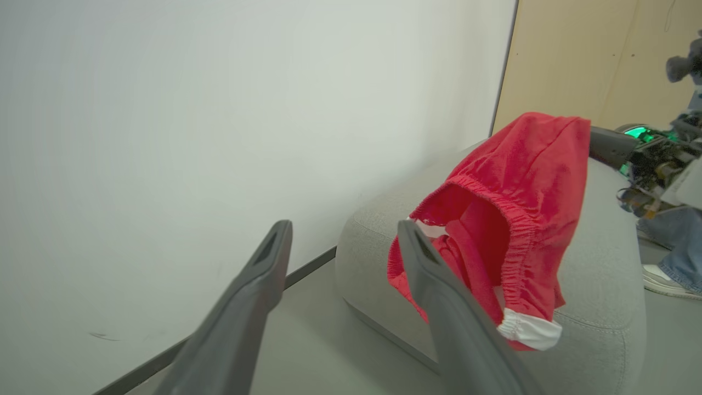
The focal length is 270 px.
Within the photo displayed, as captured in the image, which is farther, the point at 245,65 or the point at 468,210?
the point at 245,65

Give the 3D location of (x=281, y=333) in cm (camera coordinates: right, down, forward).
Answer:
(-19.9, 35.6, 75.0)

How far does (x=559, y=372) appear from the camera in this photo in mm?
380

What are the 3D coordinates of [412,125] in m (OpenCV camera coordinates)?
(0.265, -0.366, 1.153)

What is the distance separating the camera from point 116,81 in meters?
0.45

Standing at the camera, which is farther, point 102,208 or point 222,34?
point 222,34

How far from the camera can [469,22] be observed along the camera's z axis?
4.021ft

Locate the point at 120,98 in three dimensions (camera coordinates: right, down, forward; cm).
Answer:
(-41.9, -20.1, 46.0)

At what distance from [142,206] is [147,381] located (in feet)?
1.45

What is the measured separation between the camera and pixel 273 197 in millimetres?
756

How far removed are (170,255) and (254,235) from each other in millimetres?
209

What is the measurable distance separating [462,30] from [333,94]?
2.831 ft

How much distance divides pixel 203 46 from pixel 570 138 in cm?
63.4

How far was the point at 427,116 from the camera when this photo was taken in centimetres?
121.7

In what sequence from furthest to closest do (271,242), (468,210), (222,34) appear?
(222,34), (468,210), (271,242)

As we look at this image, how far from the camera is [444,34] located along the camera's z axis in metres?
1.11

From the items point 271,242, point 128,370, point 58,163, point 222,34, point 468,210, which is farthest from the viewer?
point 128,370

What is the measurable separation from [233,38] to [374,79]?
1.576 ft

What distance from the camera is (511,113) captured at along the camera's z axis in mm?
1794

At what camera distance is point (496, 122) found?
73.66 inches

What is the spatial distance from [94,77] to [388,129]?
2.806 feet

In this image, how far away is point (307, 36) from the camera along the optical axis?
26.46 inches

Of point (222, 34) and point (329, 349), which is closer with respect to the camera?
point (222, 34)
